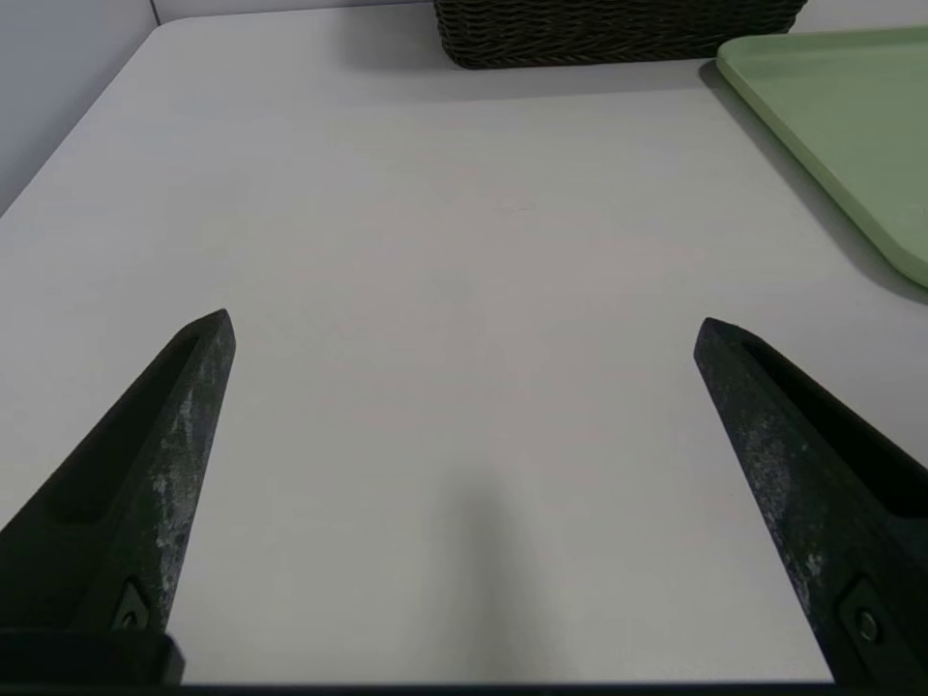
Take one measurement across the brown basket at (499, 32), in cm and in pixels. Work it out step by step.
Actual size ~ 21.3 cm
Edges: (441, 34), (757, 34)
Size in pixels = 757 - 441 = 316 px
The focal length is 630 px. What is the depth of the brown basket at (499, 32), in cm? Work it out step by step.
Distance = focal length * actual size / size in pixels = 630 * 21.3 / 316 = 42.5 cm
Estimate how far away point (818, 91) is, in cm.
38.2
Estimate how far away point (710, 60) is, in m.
0.427
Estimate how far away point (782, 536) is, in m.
0.093
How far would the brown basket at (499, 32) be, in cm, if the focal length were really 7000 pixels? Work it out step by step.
Distance = focal length * actual size / size in pixels = 7000 * 21.3 / 316 = 471.8 cm
